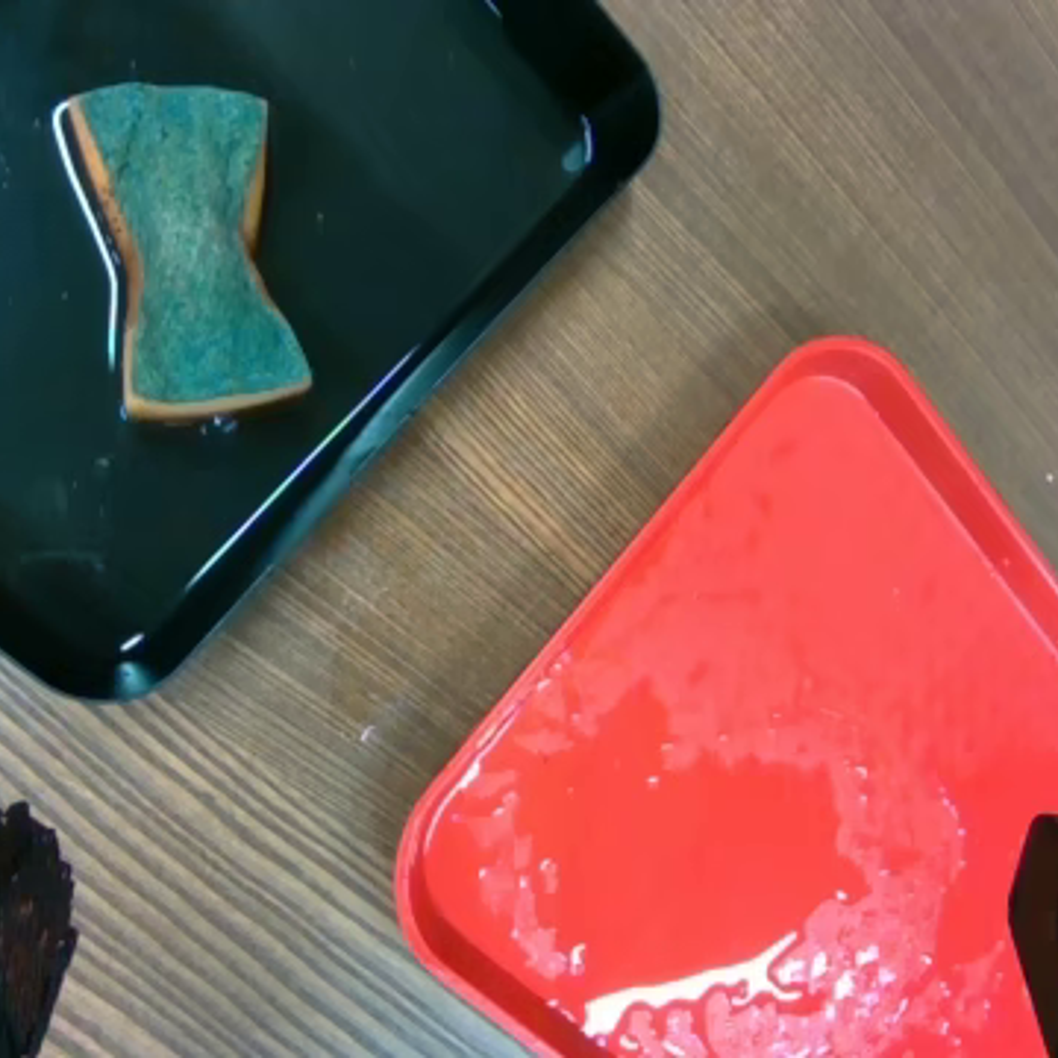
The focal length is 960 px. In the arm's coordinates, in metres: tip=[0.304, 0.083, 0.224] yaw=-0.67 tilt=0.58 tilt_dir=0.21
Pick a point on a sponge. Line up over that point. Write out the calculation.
Sponge: pixel (168, 142)
Going straight down, the gripper lands at: (255, 618)
Offset right in the image ≈ -0.029 m
Offset up in the image ≈ 0.139 m
Image right, in the arm's axes = (cos(yaw), sin(yaw)) = (cos(-0.67), sin(-0.67)) = (0.784, -0.621)
Image up, in the arm's axes = (-sin(yaw), cos(yaw)) = (0.621, 0.784)
Move = offset right × image right + offset up × image up = -0.029 × (0.784, -0.621) + 0.139 × (0.621, 0.784) = (0.064, 0.127) m
Target = tip + move = (0.304, 0.083) + (0.064, 0.127) = (0.368, 0.210) m
Length of the move = √(0.064² + 0.127²) = 0.142 m
Lined up before moving (within 0.02 m)? 0.142 ≥ 0.02, so no
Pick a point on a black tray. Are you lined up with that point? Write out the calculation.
Black tray: pixel (89, 527)
Going straight down, the gripper lands at: (255, 618)
Offset right in the image ≈ -0.051 m
Offset up in the image ≈ 0.030 m
Image right, in the arm's axes = (cos(yaw), sin(yaw)) = (cos(-0.67), sin(-0.67)) = (0.784, -0.621)
Image up, in the arm's axes = (-sin(yaw), cos(yaw)) = (0.621, 0.784)
Move = offset right × image right + offset up × image up = -0.051 × (0.784, -0.621) + 0.030 × (0.621, 0.784) = (-0.021, 0.055) m
Target = tip + move = (0.304, 0.083) + (-0.021, 0.055) = (0.283, 0.138) m
Length of the move = √((-0.021)² + 0.055²) = 0.059 m
Lined up (within 0.02 m)? 0.059 ≥ 0.02, so no
